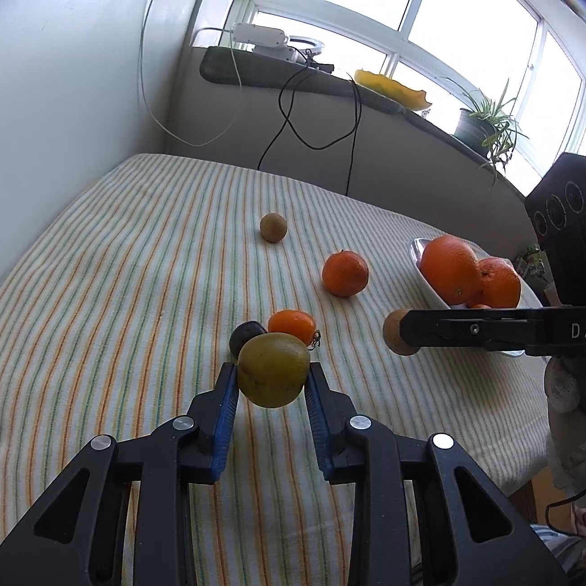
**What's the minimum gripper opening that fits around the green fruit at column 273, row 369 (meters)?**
0.028 m

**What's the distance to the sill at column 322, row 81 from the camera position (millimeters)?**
405 mm

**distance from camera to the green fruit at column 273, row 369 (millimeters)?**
101 mm

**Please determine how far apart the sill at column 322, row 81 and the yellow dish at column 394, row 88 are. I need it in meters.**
0.177 m

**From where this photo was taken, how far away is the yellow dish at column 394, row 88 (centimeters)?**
43.0 cm

